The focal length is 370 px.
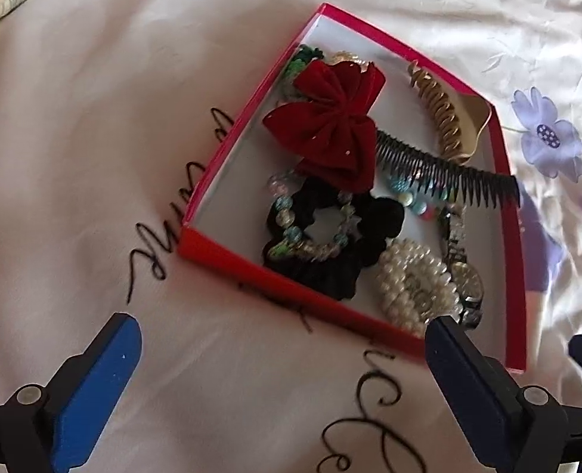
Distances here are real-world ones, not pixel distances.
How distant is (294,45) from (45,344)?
250 mm

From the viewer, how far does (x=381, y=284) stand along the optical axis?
0.623ft

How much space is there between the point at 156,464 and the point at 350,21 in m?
0.377

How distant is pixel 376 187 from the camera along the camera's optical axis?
242 mm

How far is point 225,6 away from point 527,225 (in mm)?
350

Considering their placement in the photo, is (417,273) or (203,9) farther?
(203,9)

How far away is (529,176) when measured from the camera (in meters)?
0.366

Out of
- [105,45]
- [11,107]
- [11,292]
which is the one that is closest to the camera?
[11,292]

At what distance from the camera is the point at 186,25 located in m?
0.248

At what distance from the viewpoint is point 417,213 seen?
0.801 ft

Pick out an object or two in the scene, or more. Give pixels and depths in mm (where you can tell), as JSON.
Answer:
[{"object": "red velvet bow", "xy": [330, 128], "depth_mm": 210}, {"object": "pearl bracelet", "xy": [412, 283]}, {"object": "black scrunchie", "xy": [324, 241], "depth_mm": 191}, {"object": "black comb", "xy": [449, 176], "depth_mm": 245}, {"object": "red tray", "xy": [240, 262], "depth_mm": 153}, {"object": "watch", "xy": [464, 277], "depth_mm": 220}]

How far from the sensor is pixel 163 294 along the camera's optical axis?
144mm

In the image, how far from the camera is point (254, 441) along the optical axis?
0.428 ft

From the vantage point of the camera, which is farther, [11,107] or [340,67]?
[340,67]

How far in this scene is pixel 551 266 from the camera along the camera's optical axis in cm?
28.0

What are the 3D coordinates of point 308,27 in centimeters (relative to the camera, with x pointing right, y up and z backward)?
(1.6, 17.8, -27.9)

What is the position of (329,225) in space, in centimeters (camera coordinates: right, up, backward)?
(2.1, 0.6, -19.8)

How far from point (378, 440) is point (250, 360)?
7.1 cm
